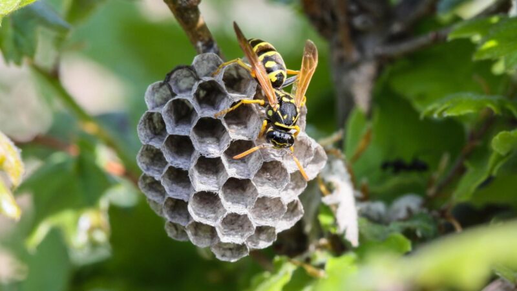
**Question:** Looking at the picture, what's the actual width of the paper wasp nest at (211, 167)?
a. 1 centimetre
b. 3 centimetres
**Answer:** b

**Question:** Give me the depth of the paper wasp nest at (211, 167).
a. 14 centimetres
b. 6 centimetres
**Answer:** a

